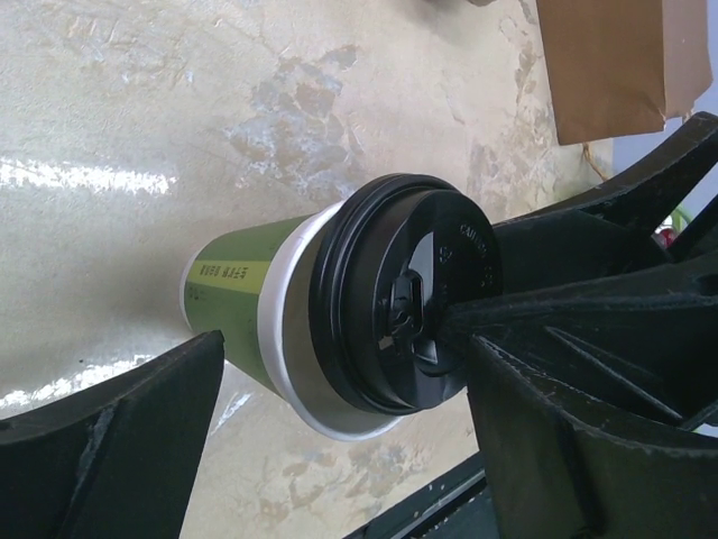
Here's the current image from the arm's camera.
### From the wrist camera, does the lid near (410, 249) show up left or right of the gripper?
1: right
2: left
1

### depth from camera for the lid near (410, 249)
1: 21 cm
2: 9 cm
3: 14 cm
3

